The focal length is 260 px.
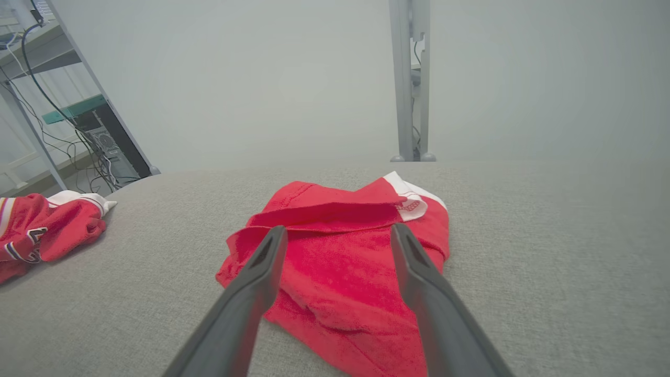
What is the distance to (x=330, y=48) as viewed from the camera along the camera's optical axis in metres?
0.562

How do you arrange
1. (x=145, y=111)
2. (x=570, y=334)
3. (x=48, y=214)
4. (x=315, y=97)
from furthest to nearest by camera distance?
(x=145, y=111)
(x=315, y=97)
(x=48, y=214)
(x=570, y=334)

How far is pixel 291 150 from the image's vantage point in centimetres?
74.6

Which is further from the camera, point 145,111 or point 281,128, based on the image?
point 145,111

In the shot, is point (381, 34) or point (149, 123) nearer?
point (381, 34)

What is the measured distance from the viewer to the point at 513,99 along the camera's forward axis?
0.507 m

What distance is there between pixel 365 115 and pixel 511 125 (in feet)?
1.039

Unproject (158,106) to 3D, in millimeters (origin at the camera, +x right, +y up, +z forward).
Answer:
(-554, 324, 799)

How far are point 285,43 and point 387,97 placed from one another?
264mm

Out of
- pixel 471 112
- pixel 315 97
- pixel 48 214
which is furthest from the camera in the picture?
pixel 315 97

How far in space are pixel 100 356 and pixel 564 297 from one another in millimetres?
347

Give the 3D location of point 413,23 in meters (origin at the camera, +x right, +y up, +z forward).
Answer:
(0.155, 0.363, 0.495)

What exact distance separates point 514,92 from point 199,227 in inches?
24.03

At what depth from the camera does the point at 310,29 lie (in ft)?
1.810

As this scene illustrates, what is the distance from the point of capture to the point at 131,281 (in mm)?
260

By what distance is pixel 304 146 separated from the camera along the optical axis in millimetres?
728

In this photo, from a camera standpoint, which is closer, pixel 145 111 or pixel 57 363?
pixel 57 363

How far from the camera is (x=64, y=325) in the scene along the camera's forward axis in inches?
9.19

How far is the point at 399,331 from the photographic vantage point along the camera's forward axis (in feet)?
0.430

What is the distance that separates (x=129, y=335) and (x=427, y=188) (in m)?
0.319

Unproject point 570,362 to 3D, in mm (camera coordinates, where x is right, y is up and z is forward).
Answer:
(129, -84, 134)

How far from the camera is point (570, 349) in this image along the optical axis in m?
0.139

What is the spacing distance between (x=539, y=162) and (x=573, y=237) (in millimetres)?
144
